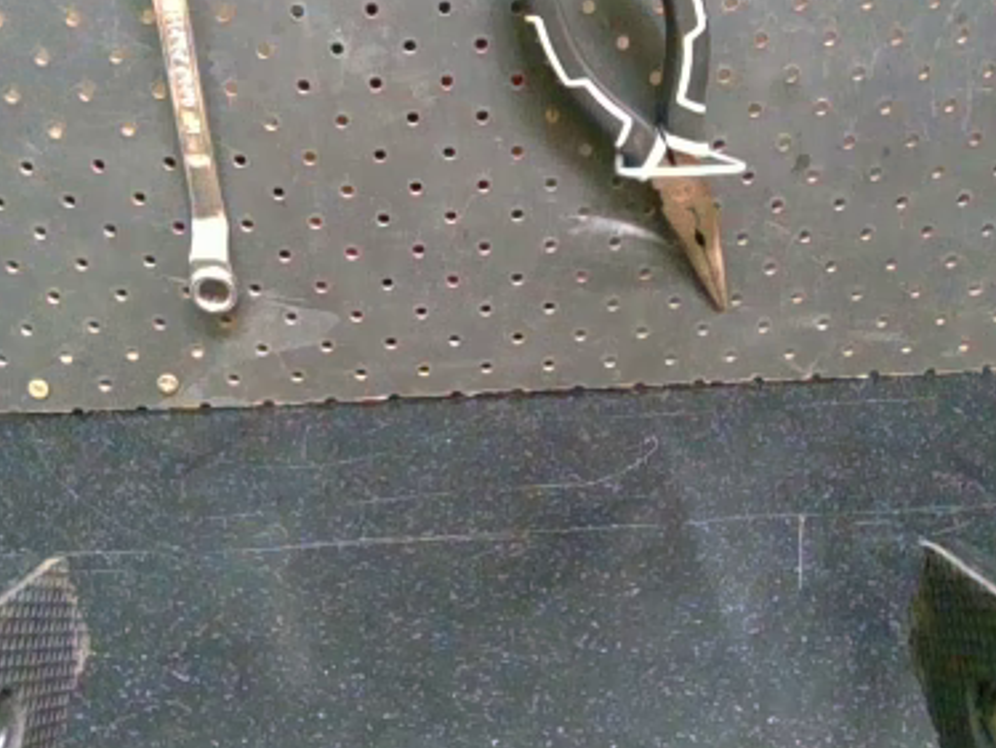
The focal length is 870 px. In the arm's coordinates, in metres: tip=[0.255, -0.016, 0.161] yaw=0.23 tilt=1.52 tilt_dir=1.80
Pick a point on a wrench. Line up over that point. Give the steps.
Wrench: pixel (182, 57)
Where the gripper would land: below the image
Gap right in the image ≈ -0.117 m
Gap up in the image ≈ 0.224 m
Image right, in the arm's axes = (cos(yaw), sin(yaw)) = (cos(0.23), sin(0.23)) = (0.974, 0.228)
Image up, in the arm's axes = (-sin(yaw), cos(yaw)) = (-0.228, 0.974)
Move = gap right * image right + gap up * image up = -0.117 * (0.974, 0.228) + 0.224 * (-0.228, 0.974) = (-0.165, 0.192) m
New position = tip + move = (0.255, -0.016) + (-0.165, 0.192) = (0.090, 0.176) m
Distance to move = sqrt((-0.165)^2 + 0.192^2) = 0.253 m
Lined up before the move (within 0.02 m)? 0.253 >= 0.02, so no
